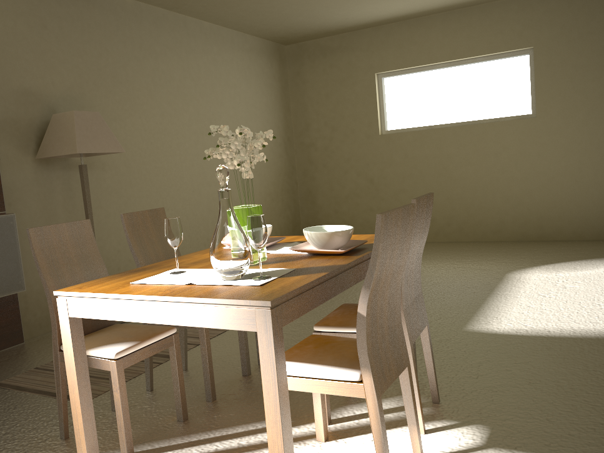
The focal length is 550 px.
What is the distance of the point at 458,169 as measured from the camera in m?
7.31

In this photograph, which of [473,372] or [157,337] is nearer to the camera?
[157,337]

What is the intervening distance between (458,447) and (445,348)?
1189 mm

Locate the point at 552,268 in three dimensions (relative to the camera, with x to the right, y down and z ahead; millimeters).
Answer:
(2417, 410, 5361)

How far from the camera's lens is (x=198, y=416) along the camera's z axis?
2760 millimetres

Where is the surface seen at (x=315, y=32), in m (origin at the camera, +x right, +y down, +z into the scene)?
(0.19, -2.66, 7.62)

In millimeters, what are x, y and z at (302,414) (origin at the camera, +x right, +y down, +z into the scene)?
(3, 909, 2682)

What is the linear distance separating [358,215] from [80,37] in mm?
4460

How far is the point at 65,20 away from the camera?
190 inches

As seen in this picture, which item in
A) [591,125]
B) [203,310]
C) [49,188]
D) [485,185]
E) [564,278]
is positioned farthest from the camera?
[485,185]

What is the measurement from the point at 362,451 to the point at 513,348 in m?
1.46

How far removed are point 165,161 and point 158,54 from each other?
3.72ft

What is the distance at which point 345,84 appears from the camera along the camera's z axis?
25.9ft

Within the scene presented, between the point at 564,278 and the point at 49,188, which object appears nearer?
the point at 49,188

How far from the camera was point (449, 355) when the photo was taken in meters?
3.30

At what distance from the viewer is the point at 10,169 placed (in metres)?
4.34

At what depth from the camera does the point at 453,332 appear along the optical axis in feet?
12.2

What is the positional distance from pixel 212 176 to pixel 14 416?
4011mm

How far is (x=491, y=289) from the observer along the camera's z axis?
4.77 metres

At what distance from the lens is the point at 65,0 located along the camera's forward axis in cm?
484

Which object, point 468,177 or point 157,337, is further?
point 468,177

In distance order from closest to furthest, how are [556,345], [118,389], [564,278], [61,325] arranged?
[61,325], [118,389], [556,345], [564,278]

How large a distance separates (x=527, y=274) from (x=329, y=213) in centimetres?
357
